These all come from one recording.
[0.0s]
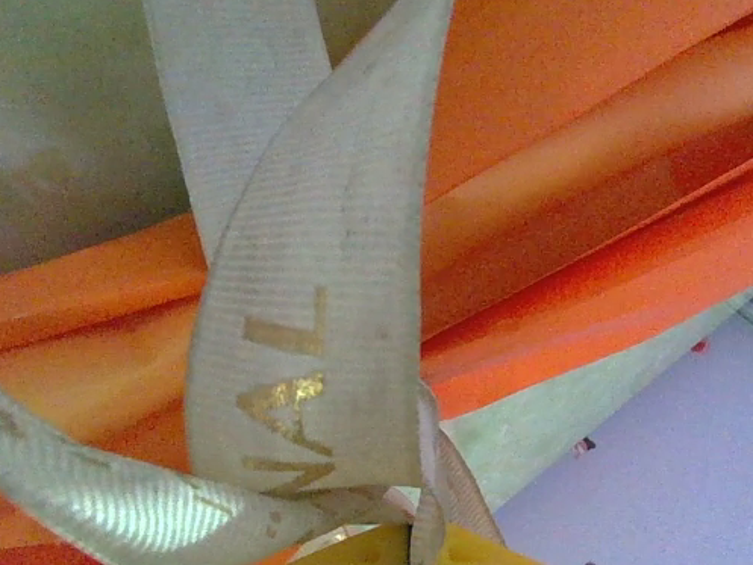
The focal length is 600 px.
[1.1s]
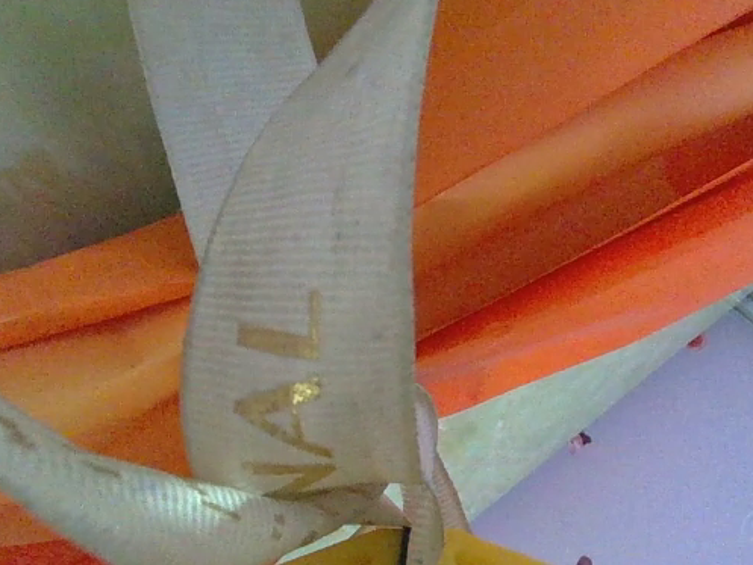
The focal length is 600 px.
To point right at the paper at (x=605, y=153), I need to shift 4 cm to the right and 4 cm up.
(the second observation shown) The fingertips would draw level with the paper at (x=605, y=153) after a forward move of 6 cm.
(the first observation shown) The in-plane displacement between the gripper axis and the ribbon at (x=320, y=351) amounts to 1 cm to the left and 3 cm up.
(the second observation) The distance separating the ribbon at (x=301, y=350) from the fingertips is 4 cm.
